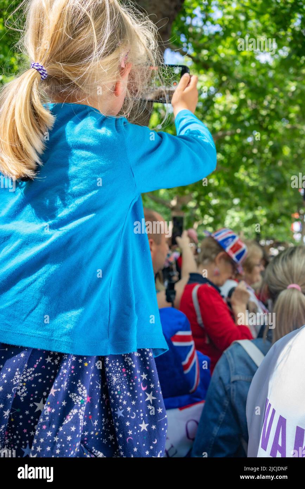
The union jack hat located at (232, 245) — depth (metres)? 3.49
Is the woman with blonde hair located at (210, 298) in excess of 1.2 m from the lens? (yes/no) Yes.
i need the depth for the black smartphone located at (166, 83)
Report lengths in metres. 1.80
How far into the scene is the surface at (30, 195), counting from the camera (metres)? 1.50
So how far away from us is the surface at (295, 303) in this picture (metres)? 2.04
